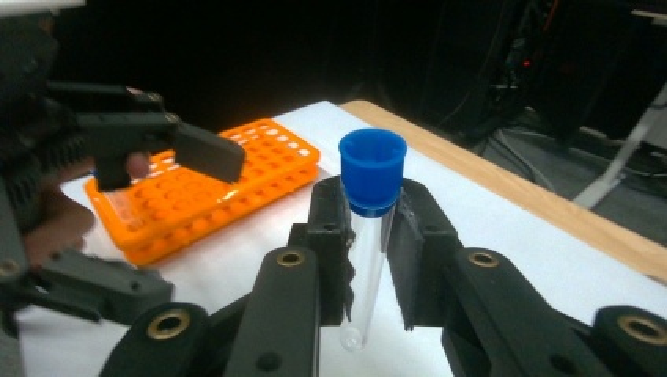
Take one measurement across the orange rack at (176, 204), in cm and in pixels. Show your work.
Actual size: about 23.8 cm
Edges: (106, 227), (306, 141)
Size in the image = sqrt((306 - 106)^2 + (227 - 141)^2) = 218 px
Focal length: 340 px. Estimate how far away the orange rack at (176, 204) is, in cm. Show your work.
Depth = focal length * actual size / size in the image = 340 * 23.8 / 218 = 37.1 cm
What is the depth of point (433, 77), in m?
1.522
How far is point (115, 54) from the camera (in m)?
0.885
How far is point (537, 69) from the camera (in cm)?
185.5
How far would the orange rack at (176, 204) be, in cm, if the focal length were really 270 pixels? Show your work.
Depth = focal length * actual size / size in the image = 270 * 23.8 / 218 = 29.5 cm
